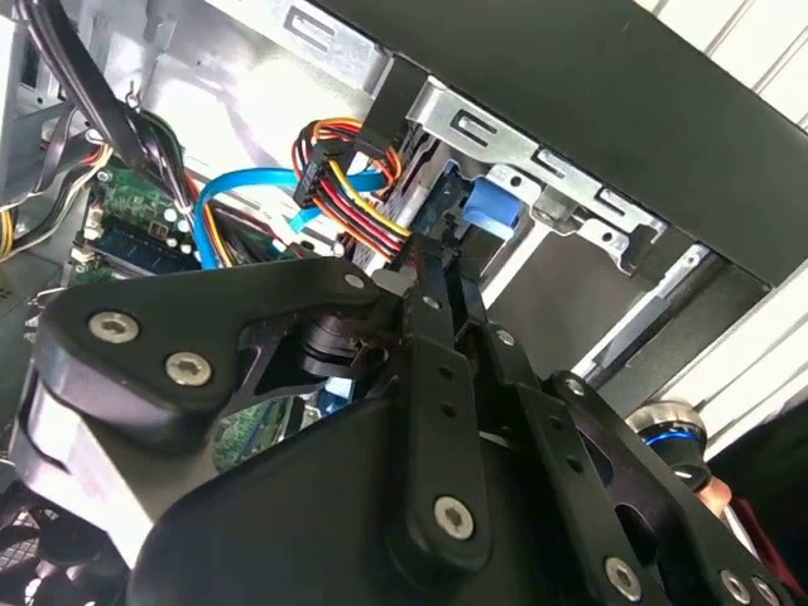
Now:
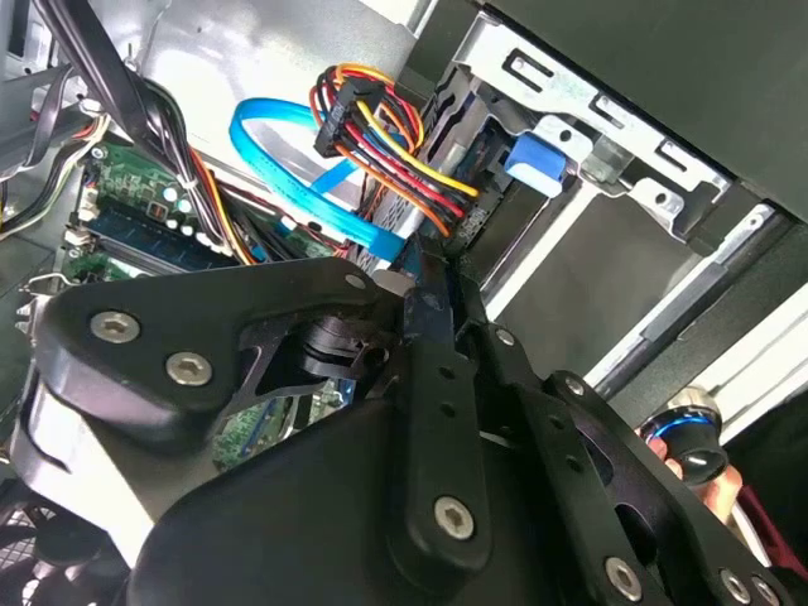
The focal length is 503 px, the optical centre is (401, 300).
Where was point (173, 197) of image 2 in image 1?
[173, 217]
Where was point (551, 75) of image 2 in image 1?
[494, 131]
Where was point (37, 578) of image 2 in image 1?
[39, 577]
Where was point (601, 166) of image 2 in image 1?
[554, 205]
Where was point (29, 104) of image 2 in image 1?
[39, 134]
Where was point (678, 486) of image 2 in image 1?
on the gripper
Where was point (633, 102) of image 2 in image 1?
[568, 157]
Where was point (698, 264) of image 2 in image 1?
[643, 297]
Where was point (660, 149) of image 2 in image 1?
[599, 196]
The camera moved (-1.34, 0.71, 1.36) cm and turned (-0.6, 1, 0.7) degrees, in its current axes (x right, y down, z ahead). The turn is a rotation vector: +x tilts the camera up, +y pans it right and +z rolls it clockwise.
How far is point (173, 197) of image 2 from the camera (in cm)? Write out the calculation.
Match in image 1: (173, 217)
Lens distortion: small
Without the rotation = (173, 217) rotated by (0.6, -1, -0.7) degrees = (161, 214)
Disparity in y = 214 - 197 = 17 px
Pixels from centre = 214 - 300 = -86 px
Depth = (focal length × move down - pixels from centre × move ahead) / disparity = (503 × 0.71 - (-86) × 1.36) / 17 = (357.13 - (-116.96)) / 17 = 474.09 / 17 = 27.9 cm
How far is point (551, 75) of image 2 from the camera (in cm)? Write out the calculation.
Match in image 1: (494, 131)
Lens distortion: small
Without the rotation = (494, 131) rotated by (0.6, -1, -0.7) degrees = (483, 125)
Disparity in x = 483 - 551 = -68 px
Pixels from centre = 483 - 401 = 82 px
Depth = (focal length × move right - pixels from centre × move ahead) / disparity = (503 × (-1.34) - 82 × 1.36) / (-68) = (-674.02 - 111.52) / (-68) = -785.54 / (-68) = 11.6 cm
